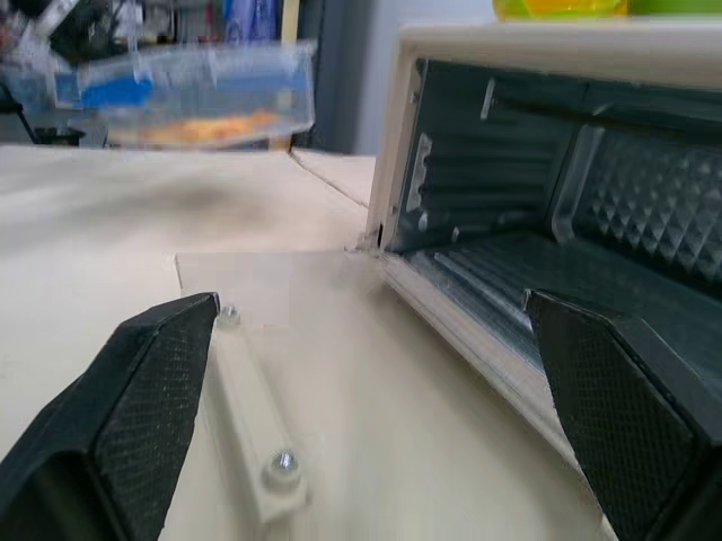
Query: Find the depth of the spot at [543, 178]. A rough figure will do.
Result: 39 cm.
Query: Need to know the nearer one: the spot at [264, 460] or the spot at [402, 100].
Result: The spot at [264, 460].
Query: Between the spot at [264, 460] and the spot at [402, 100], how far is it? A rough figure will do.
Result: 24 cm.
Query: What's the distance from my viewpoint to the spot at [591, 262]? A rough figure will do.
Result: 37 cm.
Query: I need to know which is nearer the camera, the spot at [410, 78] or the spot at [464, 419].
Result: The spot at [464, 419].
Query: Camera distance of the spot at [477, 116]? A rough figure will do.
Result: 33 cm.
Query: How far does the spot at [543, 178] sit from the spot at [464, 419]? A rough figure will do.
Result: 25 cm.
